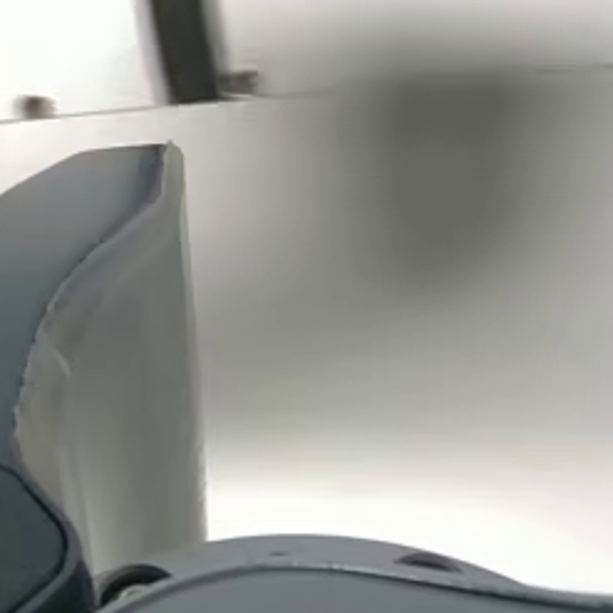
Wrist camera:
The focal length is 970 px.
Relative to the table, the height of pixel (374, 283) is 0.0 inches.
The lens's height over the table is 10.2 inches.
